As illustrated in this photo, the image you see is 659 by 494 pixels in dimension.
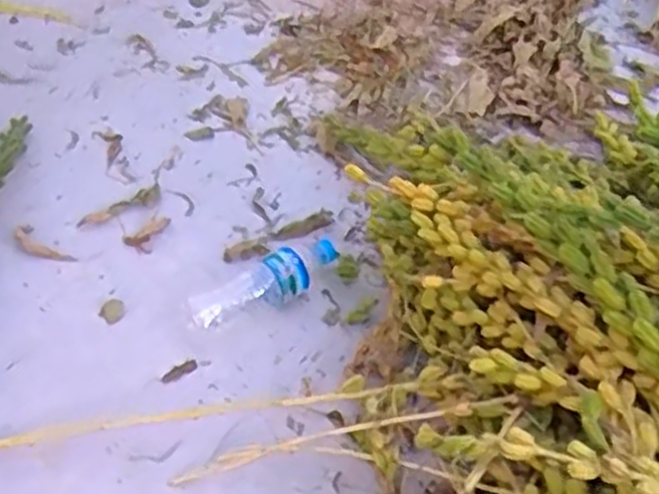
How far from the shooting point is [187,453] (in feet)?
2.792

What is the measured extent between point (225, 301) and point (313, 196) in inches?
9.94

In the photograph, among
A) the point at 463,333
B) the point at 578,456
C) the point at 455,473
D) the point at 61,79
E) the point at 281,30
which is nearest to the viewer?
the point at 578,456

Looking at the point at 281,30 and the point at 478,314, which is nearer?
the point at 478,314

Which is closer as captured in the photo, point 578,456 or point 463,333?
point 578,456

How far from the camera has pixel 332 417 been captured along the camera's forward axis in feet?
2.968

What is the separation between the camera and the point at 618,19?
158.1 centimetres

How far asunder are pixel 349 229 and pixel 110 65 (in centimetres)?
52.0

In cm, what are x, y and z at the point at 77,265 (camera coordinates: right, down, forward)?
(-32.3, 2.4, 102.1)

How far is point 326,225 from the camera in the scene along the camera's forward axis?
3.602ft

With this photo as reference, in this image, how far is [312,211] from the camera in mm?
1126

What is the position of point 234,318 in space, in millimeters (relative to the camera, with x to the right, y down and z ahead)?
(-113, 85, 959)

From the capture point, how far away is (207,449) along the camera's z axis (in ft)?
2.806

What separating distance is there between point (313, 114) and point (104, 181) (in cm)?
34.6

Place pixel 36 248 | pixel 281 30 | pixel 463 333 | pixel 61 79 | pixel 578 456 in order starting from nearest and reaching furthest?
pixel 578 456
pixel 463 333
pixel 36 248
pixel 61 79
pixel 281 30

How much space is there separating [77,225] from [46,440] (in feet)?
1.029

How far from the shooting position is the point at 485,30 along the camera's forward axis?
1.443 meters

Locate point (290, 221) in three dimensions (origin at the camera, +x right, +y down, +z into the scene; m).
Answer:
(-0.053, -0.035, 1.103)

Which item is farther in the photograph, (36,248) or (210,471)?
(36,248)

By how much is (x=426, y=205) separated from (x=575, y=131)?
1.898 feet

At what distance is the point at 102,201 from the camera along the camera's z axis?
1.084 metres

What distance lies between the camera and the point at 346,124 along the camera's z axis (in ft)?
4.000

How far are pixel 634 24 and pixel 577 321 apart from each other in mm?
1034
